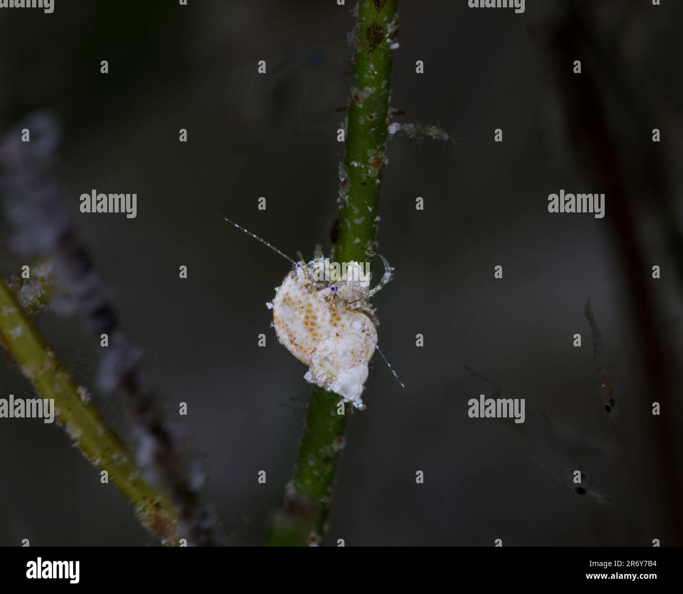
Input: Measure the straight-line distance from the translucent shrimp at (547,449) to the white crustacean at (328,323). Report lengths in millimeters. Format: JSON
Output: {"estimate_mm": 19}
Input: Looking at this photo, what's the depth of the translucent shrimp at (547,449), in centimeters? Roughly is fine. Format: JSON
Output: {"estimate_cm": 4}
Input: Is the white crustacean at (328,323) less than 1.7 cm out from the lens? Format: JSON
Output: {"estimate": false}
